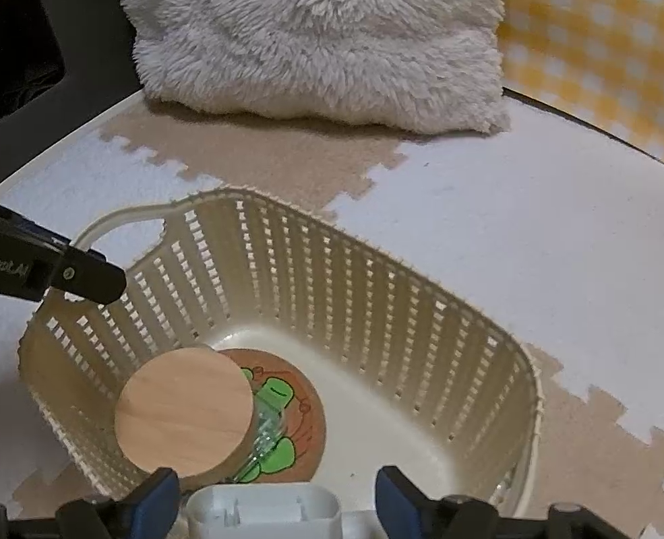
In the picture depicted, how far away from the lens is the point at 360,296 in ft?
0.73

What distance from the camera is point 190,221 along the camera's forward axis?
0.24 m

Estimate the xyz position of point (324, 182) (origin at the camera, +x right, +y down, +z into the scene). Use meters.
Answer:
(-0.005, -0.067, 0.385)

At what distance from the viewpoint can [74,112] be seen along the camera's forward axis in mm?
479

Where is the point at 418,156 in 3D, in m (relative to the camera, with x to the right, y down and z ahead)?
(0.072, -0.094, 0.405)

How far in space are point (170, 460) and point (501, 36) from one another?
0.46m

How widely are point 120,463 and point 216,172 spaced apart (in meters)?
0.27

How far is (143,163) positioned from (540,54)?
38.3 centimetres

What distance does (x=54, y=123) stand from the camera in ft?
1.52

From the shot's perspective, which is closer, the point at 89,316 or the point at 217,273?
the point at 89,316

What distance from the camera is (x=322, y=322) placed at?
0.26 m

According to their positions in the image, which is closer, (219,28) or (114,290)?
(114,290)

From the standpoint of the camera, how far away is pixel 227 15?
0.37 m

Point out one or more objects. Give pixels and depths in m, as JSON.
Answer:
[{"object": "cream slatted basket", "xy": [406, 297], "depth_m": 0.201}, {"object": "green frog", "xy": [294, 425], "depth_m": 0.239}, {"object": "round wooden lid", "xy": [185, 408], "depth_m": 0.210}, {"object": "fluffy cream cushion", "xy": [311, 1], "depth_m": 0.342}]

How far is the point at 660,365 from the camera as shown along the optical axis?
0.26m

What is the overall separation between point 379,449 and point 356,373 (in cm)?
4.3

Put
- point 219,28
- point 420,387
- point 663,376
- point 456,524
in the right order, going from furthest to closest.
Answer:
point 219,28 > point 663,376 > point 420,387 > point 456,524

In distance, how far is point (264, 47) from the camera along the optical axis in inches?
14.81
